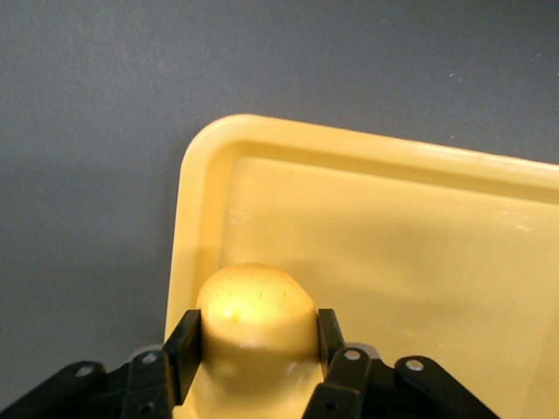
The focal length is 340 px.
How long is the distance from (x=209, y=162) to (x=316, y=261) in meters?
0.098

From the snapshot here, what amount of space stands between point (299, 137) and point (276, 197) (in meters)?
0.047

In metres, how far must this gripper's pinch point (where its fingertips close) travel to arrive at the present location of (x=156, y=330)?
0.117

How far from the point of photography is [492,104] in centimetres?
22.0

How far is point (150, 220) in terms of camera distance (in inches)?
9.02

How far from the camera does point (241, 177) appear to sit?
0.220 meters

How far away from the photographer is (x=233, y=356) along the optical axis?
142 mm

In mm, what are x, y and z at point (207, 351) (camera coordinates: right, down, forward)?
(-33, 61, 148)

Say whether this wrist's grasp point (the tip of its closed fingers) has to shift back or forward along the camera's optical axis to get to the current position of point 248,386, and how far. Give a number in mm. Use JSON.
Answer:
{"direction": "back", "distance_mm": 23}

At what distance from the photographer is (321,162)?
0.702 ft

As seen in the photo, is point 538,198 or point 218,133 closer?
point 218,133

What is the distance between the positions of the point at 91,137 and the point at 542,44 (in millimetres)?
294

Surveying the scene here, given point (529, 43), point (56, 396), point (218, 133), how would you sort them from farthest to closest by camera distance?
point (529, 43) > point (218, 133) > point (56, 396)

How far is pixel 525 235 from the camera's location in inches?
9.20

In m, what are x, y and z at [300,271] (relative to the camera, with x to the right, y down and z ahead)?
(0.012, 0.040, 0.234)

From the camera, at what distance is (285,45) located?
210 millimetres

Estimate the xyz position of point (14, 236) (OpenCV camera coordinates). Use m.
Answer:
(-0.183, 0.016, 0.229)

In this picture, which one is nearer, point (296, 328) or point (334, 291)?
point (296, 328)

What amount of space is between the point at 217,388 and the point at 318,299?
0.109 metres

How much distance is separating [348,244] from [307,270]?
0.109 feet

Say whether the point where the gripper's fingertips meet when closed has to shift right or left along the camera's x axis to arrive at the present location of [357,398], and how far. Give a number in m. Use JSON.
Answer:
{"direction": "right", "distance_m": 0.030}

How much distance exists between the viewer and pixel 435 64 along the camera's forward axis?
0.214 metres

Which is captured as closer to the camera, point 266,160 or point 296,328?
point 296,328

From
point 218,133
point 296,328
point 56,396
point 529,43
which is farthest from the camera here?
point 529,43

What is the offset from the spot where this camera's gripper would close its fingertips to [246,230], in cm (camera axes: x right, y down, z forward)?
(-1.3, -5.1, 6.4)

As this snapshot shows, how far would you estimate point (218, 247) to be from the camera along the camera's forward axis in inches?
8.79

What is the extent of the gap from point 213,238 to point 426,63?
0.578ft
